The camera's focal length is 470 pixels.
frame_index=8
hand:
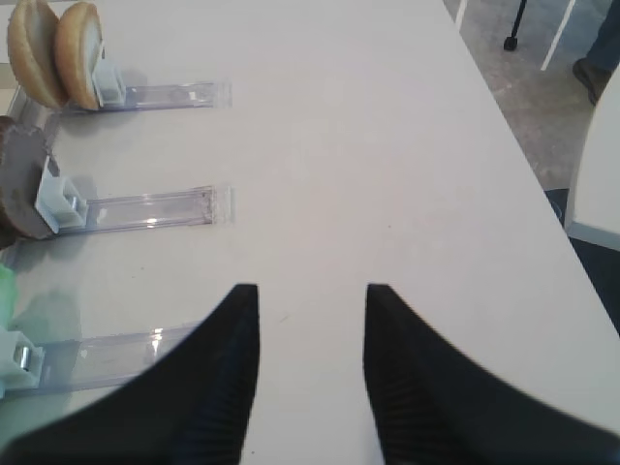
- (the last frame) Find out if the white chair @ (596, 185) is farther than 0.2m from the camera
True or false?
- true
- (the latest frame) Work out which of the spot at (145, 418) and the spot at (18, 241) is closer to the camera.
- the spot at (145, 418)
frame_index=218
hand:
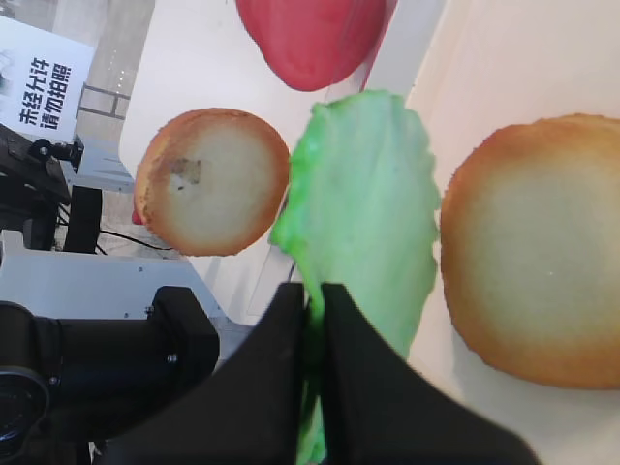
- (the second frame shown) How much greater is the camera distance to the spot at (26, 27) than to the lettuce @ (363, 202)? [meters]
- ~1.905m
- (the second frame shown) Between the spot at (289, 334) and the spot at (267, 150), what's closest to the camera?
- the spot at (289, 334)
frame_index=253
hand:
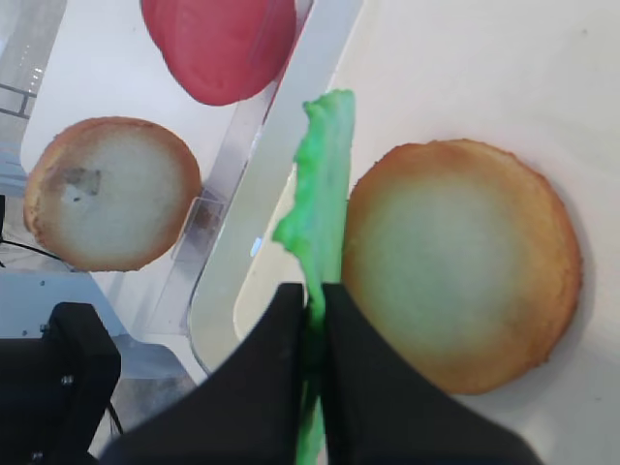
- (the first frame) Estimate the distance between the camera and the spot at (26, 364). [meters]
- ~0.298m
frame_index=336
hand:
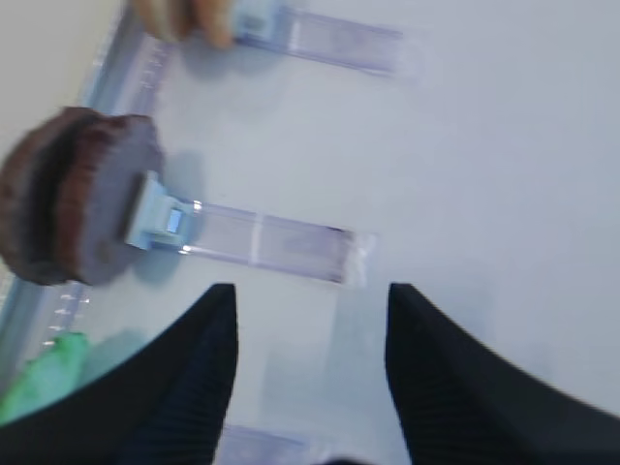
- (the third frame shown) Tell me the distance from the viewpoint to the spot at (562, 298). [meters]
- ~0.153m
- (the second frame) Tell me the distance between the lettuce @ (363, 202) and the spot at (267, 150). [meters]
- ~0.146m
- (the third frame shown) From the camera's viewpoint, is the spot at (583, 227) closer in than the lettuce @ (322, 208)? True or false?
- false
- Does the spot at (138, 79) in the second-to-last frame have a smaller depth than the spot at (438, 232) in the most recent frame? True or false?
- false
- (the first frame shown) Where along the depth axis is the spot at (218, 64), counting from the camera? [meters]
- ~0.529m
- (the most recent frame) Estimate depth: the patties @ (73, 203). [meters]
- ~0.205m
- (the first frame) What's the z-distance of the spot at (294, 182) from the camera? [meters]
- ~0.423m
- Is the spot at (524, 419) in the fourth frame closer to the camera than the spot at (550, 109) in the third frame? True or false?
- true
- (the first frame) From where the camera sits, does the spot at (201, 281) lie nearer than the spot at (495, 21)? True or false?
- true
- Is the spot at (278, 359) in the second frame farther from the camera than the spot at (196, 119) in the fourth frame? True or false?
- false
